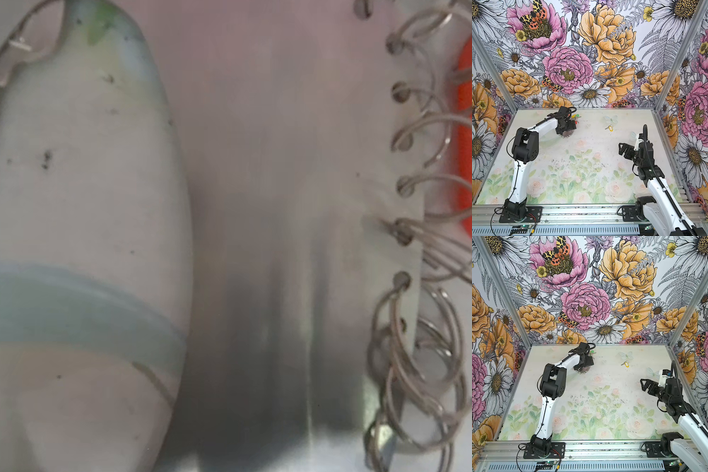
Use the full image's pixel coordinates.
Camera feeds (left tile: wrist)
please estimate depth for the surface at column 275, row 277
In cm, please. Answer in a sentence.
From the lens, the surface at column 275, row 277 is about 10.4 centimetres away.
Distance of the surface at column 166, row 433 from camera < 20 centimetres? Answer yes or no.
Yes
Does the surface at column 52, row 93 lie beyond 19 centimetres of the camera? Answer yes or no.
No
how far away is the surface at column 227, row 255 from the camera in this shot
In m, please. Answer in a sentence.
Looking through the camera, the surface at column 227, row 255 is about 0.103 metres away.
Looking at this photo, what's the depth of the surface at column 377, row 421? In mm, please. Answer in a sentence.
The distance from the camera to the surface at column 377, row 421 is 109 millimetres.
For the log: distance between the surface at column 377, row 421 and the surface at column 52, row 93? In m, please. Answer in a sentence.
The surface at column 377, row 421 and the surface at column 52, row 93 sit about 0.096 metres from each other.
